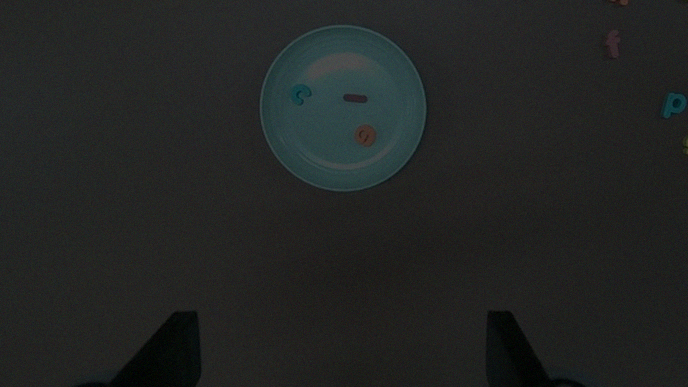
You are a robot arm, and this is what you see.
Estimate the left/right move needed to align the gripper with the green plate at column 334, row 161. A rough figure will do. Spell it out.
Left forty-one millimetres.
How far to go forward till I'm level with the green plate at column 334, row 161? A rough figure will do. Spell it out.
Four hundred thirty-eight millimetres.
